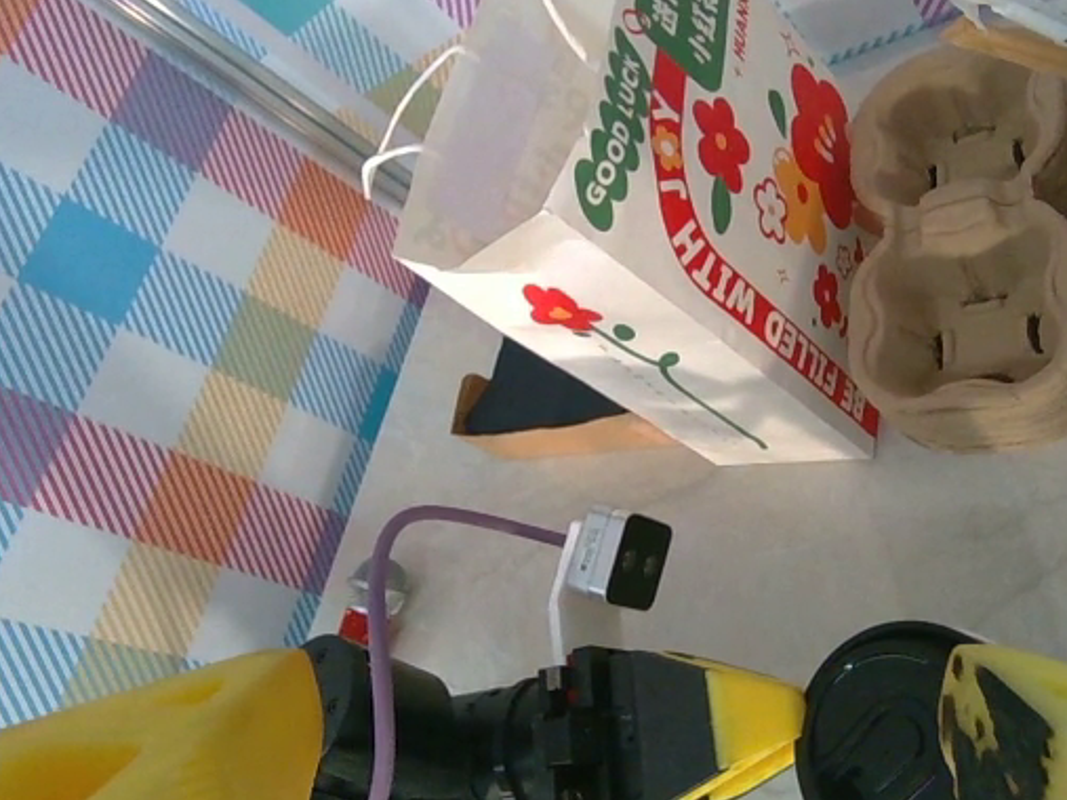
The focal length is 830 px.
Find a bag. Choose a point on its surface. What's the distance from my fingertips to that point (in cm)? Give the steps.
Where the fingertips would meet: at (628, 689), depth ≈ 9.3 cm
Bag: at (632, 196), depth ≈ 33.3 cm
Forward = object depth − fingertip depth = 33.3 − 9.3 = 24.0 cm
Right of the fingertips ≈ 0.5 cm
Down from the fingertips ≈ -10.8 cm
Distance = √(forward² + right² + down²) = √(24.0² + 0.5² + (-10.8)²) = 26.3 cm
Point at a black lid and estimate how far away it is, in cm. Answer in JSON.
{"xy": [874, 780], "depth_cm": 27.9}
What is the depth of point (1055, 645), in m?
0.375
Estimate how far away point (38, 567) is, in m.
0.692
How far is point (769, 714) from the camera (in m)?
0.307
